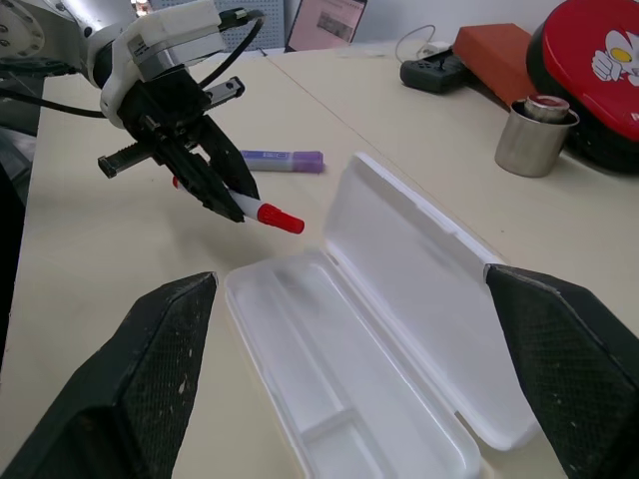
Of point (187, 343) and point (150, 242), is the latter farther from the camera?
(A) No
(B) Yes
(B) Yes

Of point (132, 16) and point (261, 449), is the latter farther from the camera?
(A) No
(B) Yes
(A) No

Of point (380, 220) and point (380, 443), is the latter farther from the camera?
(A) No
(B) Yes
(A) No

What depth does the camera see point (239, 294) at?
(A) 0.312 m
(B) 0.183 m
(A) 0.312 m

Point (132, 16) from point (261, 449), distance?
(A) 0.205 m
(B) 0.307 m
(B) 0.307 m

